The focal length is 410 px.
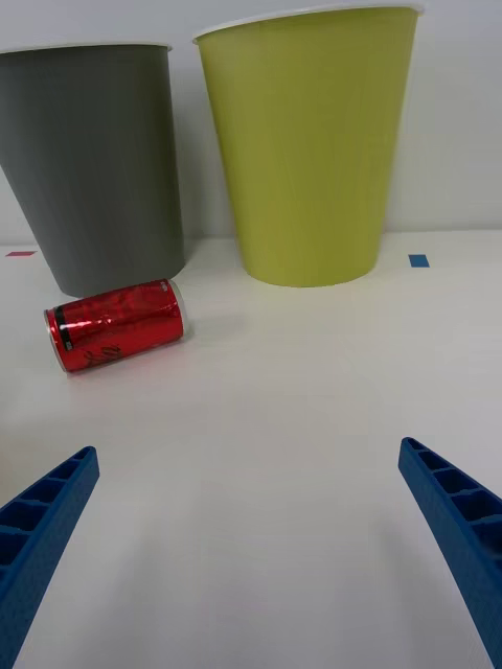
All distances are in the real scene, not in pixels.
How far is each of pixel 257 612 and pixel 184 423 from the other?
125mm

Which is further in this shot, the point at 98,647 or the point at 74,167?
the point at 74,167

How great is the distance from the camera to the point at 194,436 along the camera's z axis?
261 mm

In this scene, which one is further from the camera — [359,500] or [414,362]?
[414,362]

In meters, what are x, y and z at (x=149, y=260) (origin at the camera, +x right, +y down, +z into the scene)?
(-0.112, -0.083, 0.455)

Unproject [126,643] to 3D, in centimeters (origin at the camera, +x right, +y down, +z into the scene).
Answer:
(-5.0, 12.5, 16.5)

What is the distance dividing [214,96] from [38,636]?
0.40 metres

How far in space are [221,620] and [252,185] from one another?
34.3cm

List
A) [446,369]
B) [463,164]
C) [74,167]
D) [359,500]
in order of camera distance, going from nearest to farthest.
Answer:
[359,500] → [446,369] → [74,167] → [463,164]

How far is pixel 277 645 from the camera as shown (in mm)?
159

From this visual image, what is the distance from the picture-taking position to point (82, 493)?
138mm

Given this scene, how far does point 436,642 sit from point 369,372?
17.1 cm

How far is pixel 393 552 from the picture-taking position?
186mm

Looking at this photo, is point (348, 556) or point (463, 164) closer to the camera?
point (348, 556)

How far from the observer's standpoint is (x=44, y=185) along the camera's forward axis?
1.266 feet

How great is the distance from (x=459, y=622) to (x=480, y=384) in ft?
0.53

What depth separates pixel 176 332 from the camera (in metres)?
0.34

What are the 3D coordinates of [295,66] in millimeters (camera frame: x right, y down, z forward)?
(36, -209, 315)

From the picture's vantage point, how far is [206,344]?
13.90 inches

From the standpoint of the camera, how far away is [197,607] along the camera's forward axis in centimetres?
17.4

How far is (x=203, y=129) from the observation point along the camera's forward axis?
0.52 metres

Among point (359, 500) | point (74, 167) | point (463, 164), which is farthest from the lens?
point (463, 164)

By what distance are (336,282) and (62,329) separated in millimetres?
268
